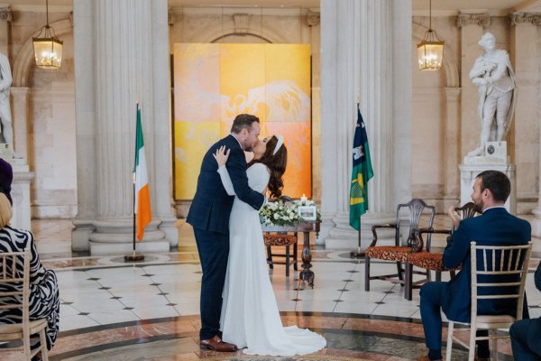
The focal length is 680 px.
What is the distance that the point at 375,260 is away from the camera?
9.65m

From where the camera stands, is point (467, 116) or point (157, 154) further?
point (467, 116)

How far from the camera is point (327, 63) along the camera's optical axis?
36.7ft

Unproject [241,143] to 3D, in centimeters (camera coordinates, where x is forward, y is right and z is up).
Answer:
(505, -22, 27)

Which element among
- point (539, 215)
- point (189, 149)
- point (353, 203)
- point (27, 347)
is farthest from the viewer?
point (189, 149)

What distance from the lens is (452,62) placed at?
17.5m

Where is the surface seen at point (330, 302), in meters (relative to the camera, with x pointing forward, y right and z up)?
(6.81, 0.60, -1.22)

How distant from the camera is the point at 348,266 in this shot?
9.05 metres

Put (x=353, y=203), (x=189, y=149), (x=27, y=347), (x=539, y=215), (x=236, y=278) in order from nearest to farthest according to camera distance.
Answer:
(x=27, y=347), (x=236, y=278), (x=353, y=203), (x=539, y=215), (x=189, y=149)

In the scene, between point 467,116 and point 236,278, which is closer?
point 236,278

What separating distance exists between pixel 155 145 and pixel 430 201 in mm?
9450

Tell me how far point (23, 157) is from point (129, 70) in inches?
90.7

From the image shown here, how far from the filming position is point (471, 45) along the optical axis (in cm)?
1741

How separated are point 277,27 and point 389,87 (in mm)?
7248

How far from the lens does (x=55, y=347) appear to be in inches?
209

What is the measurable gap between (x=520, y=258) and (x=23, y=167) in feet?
27.5

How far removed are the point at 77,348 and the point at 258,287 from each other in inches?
59.1

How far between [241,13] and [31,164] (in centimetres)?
653

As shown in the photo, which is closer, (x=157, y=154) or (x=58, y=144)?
(x=157, y=154)

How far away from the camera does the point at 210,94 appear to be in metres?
16.1

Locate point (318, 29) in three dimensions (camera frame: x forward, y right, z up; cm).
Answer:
(1728, 123, 384)

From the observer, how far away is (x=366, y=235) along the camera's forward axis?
34.2ft

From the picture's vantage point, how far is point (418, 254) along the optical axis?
6.65 metres
